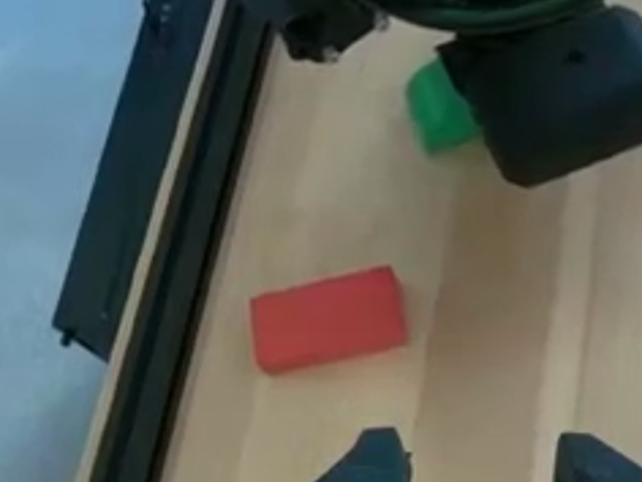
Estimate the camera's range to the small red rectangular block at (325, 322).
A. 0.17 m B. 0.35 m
B
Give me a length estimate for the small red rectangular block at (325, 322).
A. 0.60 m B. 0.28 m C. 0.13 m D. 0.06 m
D
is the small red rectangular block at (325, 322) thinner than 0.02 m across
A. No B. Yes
A
